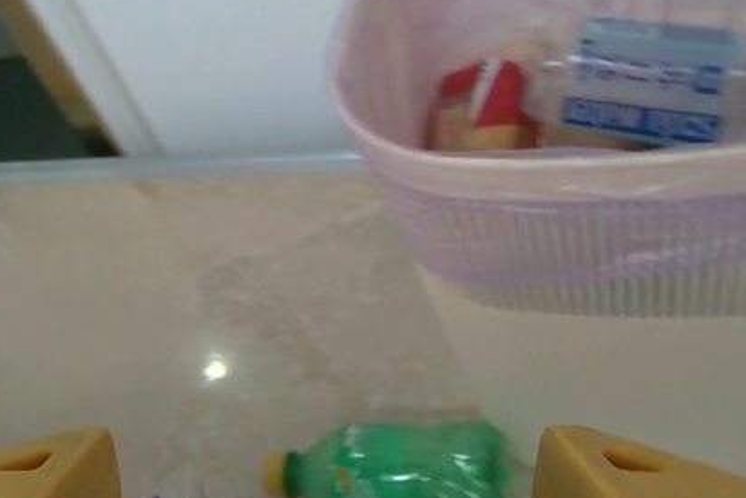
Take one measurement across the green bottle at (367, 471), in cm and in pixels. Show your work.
True size ≈ 16.0 cm
Edge pixels: (267, 471), (507, 471)
Size in the image = 507 - 267 = 240 px
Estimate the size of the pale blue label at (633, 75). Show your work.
True size ≈ 7.3 cm
Edge pixels: (572, 63), (725, 93)
Size in the image = √((725 - 572)² + (93 - 63)²) = 156 px
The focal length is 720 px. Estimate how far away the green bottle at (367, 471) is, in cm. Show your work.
Distance = focal length · true size / size in the image = 720 · 16.0 / 240 = 48.0 cm
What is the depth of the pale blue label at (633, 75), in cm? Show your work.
Distance = focal length · true size / size in the image = 720 · 7.3 / 156 = 33.7 cm
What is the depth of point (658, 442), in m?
0.389
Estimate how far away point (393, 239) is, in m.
0.651
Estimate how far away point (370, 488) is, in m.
0.438
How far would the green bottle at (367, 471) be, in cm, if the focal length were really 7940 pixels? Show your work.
Distance = focal length · true size / size in the image = 7940 · 16.0 / 240 = 529.3 cm
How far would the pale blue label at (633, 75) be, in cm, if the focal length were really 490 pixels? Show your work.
Distance = focal length · true size / size in the image = 490 · 7.3 / 156 = 22.9 cm
